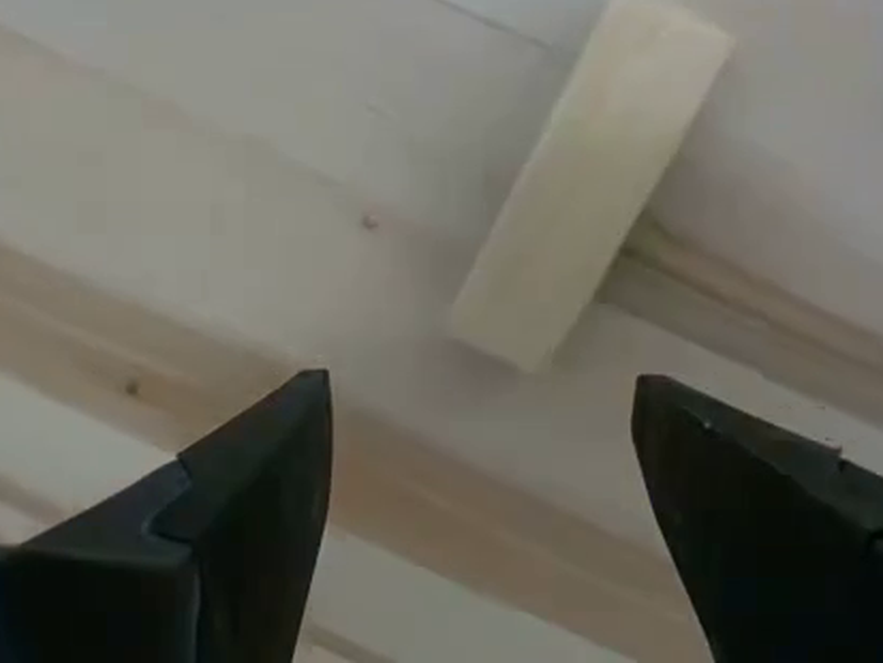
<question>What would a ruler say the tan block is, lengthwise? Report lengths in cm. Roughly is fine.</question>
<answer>9 centimetres.</answer>
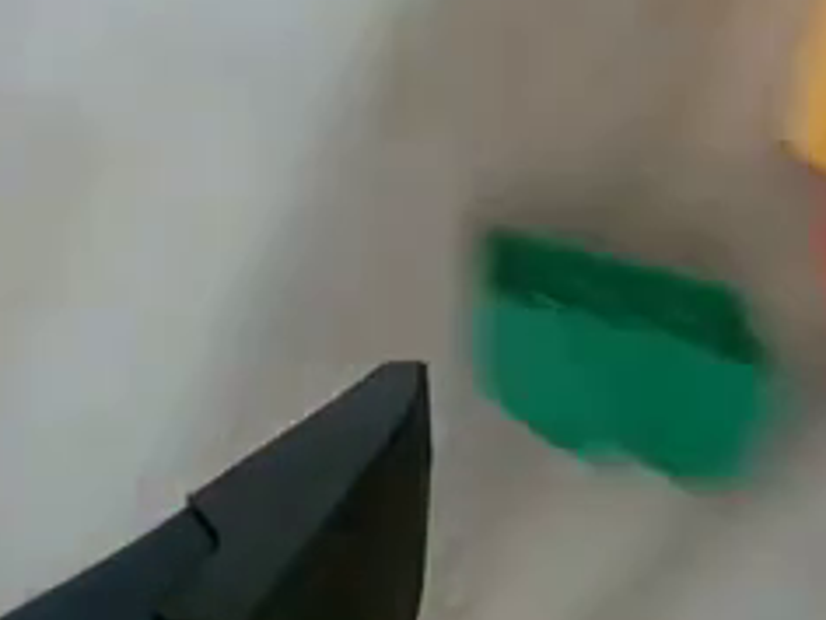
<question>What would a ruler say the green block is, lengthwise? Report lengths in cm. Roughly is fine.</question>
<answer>5 centimetres.</answer>
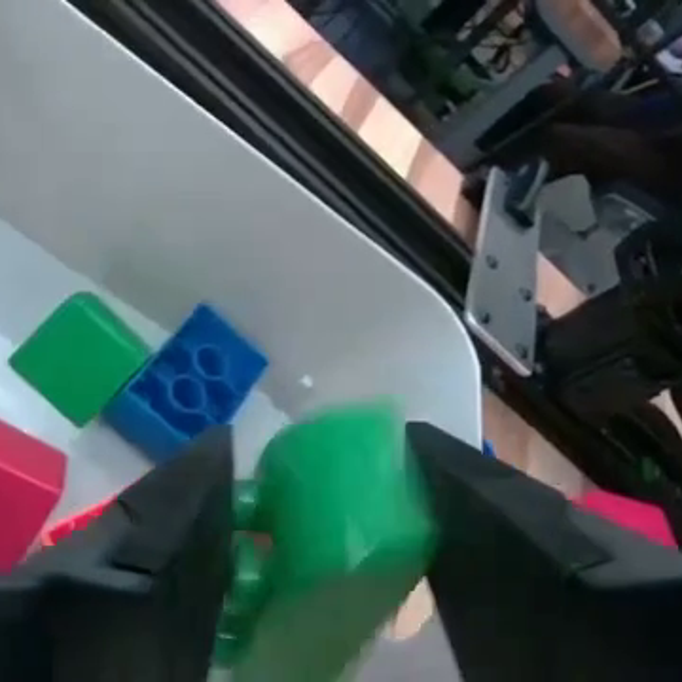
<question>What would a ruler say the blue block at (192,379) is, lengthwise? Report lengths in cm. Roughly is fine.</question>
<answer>5 centimetres.</answer>
